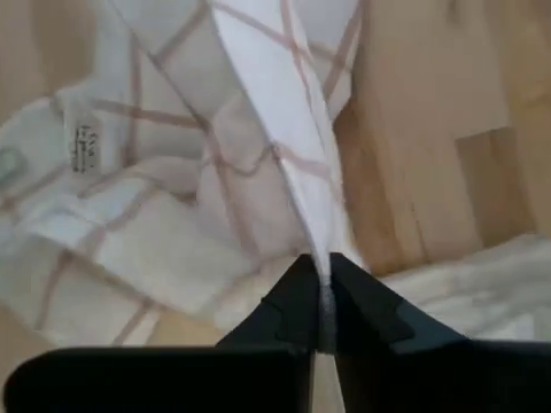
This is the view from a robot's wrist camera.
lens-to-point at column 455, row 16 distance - 26.0 cm.
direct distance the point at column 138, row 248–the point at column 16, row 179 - 10.2 cm.
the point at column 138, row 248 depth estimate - 23.2 cm.
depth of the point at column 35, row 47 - 25.5 cm.
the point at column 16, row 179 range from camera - 25.4 cm.
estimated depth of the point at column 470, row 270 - 24.5 cm.
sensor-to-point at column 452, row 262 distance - 25.4 cm.
